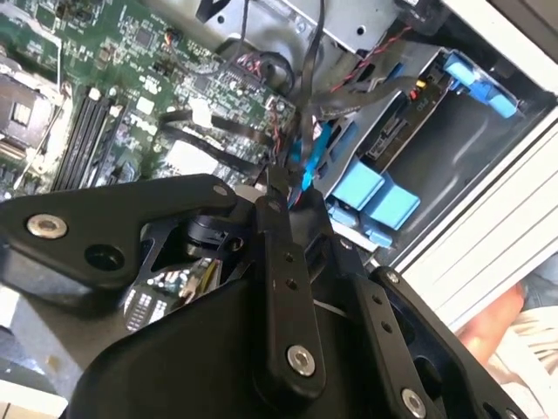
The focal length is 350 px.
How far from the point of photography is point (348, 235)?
0.761ft

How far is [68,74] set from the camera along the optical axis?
304mm

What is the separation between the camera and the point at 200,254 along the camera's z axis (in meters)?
0.105

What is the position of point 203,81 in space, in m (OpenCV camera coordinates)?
(-0.067, -0.115, 0.310)

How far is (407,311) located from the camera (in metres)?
0.104

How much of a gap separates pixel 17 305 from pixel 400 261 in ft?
0.697

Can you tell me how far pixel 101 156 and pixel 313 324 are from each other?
323 mm

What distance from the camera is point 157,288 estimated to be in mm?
425

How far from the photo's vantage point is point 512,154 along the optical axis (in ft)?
0.632

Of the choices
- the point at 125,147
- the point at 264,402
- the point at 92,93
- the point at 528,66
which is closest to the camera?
the point at 264,402

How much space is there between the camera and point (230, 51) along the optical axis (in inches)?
12.13

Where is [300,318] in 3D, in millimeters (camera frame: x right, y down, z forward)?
(5, 23, 73)

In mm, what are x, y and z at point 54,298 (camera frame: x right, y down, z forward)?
(-42, 17, 64)

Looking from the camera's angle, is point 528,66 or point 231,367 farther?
point 528,66

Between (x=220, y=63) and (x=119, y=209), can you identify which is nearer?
(x=119, y=209)

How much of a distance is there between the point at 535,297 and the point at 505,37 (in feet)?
2.360

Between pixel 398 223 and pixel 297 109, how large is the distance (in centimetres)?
15.0

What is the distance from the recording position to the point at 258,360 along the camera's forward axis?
0.212ft

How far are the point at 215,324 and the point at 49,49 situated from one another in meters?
0.332

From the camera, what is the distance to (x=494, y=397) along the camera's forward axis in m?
0.081

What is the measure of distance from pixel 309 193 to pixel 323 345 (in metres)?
0.080

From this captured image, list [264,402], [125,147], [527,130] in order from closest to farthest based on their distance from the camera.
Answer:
[264,402], [527,130], [125,147]
